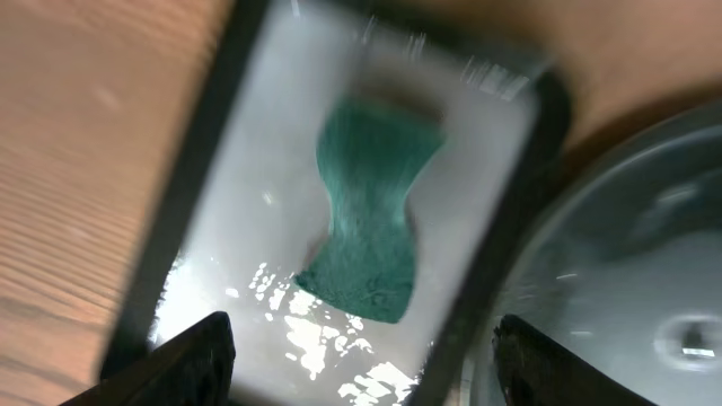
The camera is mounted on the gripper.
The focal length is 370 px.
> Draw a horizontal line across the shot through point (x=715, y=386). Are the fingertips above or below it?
In the shot, the fingertips are above point (x=715, y=386).
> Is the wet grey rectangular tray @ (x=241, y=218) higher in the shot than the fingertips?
Yes.
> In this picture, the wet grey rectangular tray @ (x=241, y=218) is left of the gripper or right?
In this image, the wet grey rectangular tray @ (x=241, y=218) sits on the gripper's left.
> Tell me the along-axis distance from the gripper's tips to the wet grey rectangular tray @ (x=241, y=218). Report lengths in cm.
The axial distance from the jaws to the wet grey rectangular tray @ (x=241, y=218) is 13.5 cm.
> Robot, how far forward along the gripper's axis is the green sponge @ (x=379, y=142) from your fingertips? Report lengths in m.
The fingertips would come level with the green sponge @ (x=379, y=142) after a forward move of 0.119 m.
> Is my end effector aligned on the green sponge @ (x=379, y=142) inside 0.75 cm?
no
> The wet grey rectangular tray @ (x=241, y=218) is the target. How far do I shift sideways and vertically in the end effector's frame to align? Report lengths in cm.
The in-plane displacement from the gripper axis to the wet grey rectangular tray @ (x=241, y=218) amounts to 7.7 cm to the left and 4.0 cm down.
